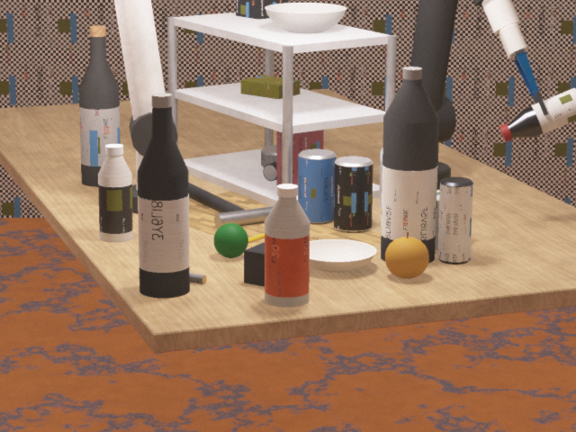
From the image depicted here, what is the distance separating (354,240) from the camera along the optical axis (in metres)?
2.61

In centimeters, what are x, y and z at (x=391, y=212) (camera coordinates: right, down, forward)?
(16.5, -0.5, 256.2)

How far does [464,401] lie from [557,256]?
1468mm

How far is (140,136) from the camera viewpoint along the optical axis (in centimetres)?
283.1

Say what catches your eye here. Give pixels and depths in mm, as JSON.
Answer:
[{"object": "ball", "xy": [230, 240], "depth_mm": 2575}, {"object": "bottle", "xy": [287, 251], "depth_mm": 2340}]

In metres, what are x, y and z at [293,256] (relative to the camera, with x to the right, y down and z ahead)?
(0.009, 0.060, 2.344)

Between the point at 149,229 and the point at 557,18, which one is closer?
the point at 149,229

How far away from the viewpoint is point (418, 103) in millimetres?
2521

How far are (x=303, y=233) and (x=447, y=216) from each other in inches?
12.48

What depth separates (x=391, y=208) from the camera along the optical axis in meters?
2.56

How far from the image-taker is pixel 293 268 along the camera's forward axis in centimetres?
234.8

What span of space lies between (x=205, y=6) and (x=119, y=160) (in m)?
2.95

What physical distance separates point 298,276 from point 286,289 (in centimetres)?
2.5

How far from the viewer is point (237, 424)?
388.7cm

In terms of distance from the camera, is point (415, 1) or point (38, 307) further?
point (415, 1)

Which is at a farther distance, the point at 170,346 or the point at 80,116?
the point at 80,116

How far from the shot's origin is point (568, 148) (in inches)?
224.65

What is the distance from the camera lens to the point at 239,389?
13.495 ft
